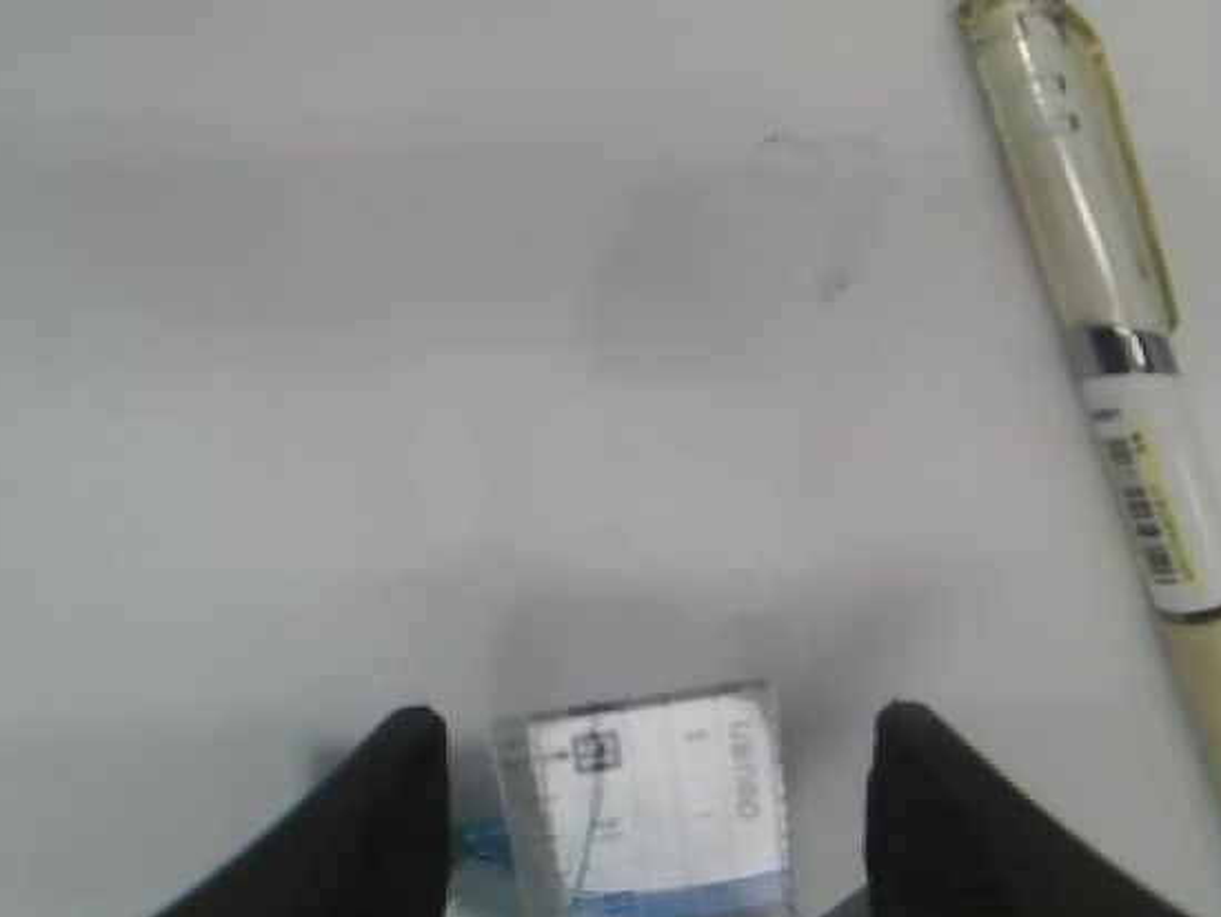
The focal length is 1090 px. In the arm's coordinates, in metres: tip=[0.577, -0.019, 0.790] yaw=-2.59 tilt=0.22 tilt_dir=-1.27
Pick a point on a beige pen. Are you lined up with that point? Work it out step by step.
Beige pen: at (1128, 400)
Spot straight below the gripper: (660, 785)
Gap right in the image: about 0.060 m
Gap up in the image: about 0.042 m
Image right, in the arm's axes = (cos(yaw), sin(yaw)) = (cos(-2.59), sin(-2.59)) = (-0.852, -0.524)
Image up, in the arm's axes = (-sin(yaw), cos(yaw)) = (0.524, -0.852)
Move = gap right * image right + gap up * image up = 0.060 * (-0.852, -0.524) + 0.042 * (0.524, -0.852) = (-0.029, -0.067) m
New position = tip + move = (0.577, -0.019) + (-0.029, -0.067) = (0.548, -0.086) m
Length of the move = sqrt((-0.029)^2 + (-0.067)^2) = 0.073 m
Lined up (within 0.02 m)? 0.073 >= 0.02, so no
